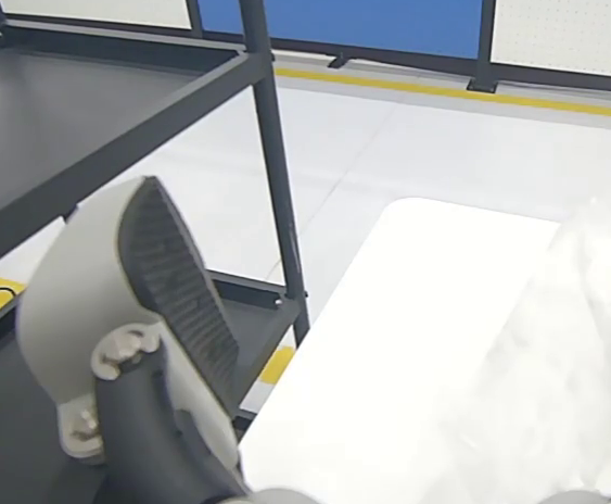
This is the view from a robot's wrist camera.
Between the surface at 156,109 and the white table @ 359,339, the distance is 0.24 m.
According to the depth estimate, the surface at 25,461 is 0.63 m from the camera.
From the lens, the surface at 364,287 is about 0.41 m away.
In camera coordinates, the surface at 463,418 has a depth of 0.31 m.
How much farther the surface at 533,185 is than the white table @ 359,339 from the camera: 1.24 m.
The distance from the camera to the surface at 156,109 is 0.44 m.
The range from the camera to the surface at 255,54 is 0.53 m.
